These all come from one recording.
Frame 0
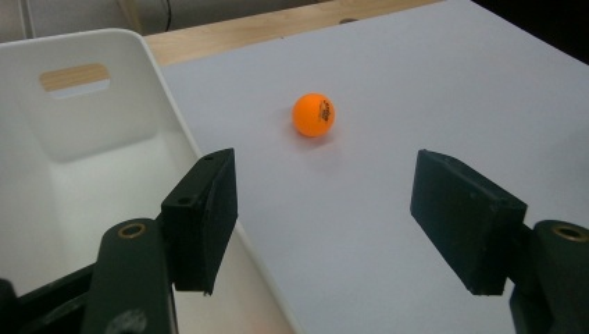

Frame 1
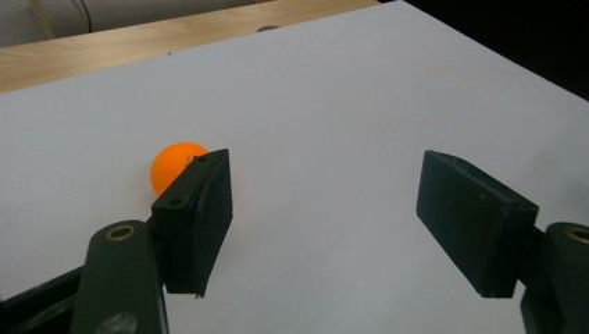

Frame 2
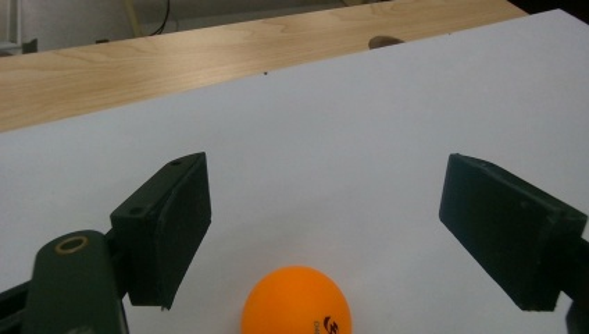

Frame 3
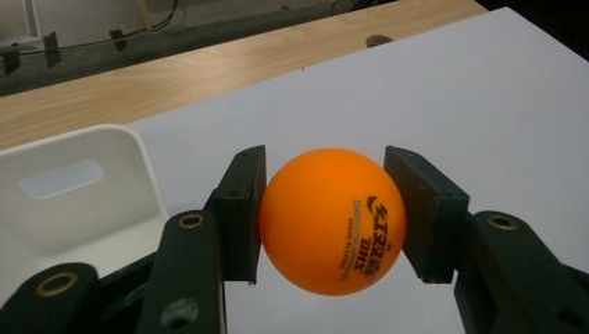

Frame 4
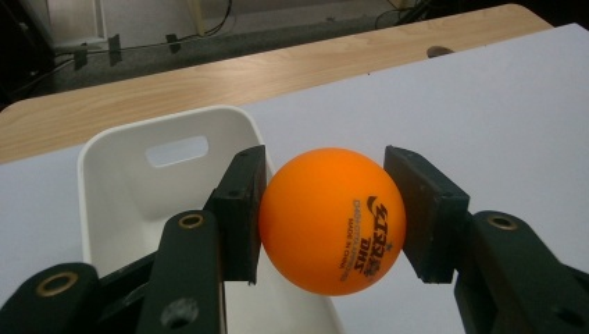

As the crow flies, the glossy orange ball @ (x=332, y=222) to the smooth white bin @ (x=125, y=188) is 7.0 inches.
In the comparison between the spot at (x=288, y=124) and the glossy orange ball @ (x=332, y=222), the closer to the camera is the glossy orange ball @ (x=332, y=222).
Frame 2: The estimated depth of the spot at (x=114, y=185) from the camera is 6.1 inches.
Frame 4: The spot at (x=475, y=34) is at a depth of 18.9 inches.
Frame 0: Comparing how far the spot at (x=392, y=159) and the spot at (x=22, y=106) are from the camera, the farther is the spot at (x=392, y=159).
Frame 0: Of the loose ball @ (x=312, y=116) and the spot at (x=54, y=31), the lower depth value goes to the loose ball @ (x=312, y=116).
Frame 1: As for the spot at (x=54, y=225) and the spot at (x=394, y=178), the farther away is the spot at (x=394, y=178).
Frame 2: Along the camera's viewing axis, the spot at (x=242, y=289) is 5.3 inches out.
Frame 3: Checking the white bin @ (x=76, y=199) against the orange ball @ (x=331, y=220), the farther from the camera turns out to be the white bin.
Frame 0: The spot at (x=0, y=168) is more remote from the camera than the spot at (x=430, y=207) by 2.9 inches.
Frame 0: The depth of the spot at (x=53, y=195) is 8.7 inches.
